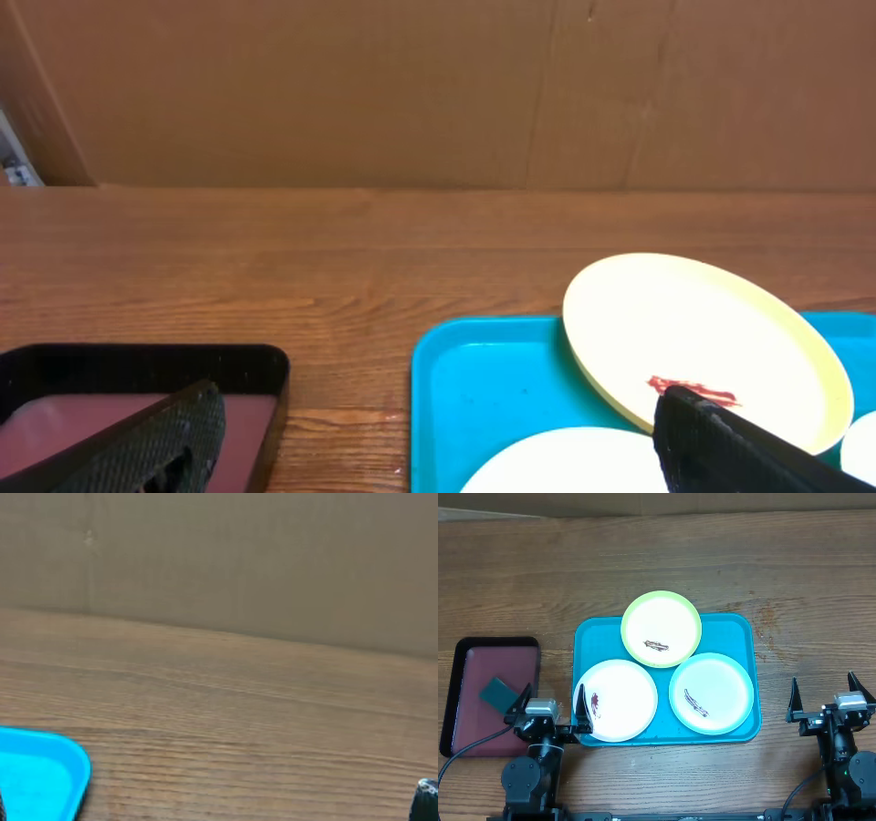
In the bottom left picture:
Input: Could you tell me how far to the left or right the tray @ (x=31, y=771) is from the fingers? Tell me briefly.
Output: The arm's lateral step to align the jaws with the tray @ (x=31, y=771) is 5.4 inches left.
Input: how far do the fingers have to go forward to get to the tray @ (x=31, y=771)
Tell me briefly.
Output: The along-axis distance from the fingertips to the tray @ (x=31, y=771) works out to 7.5 inches.
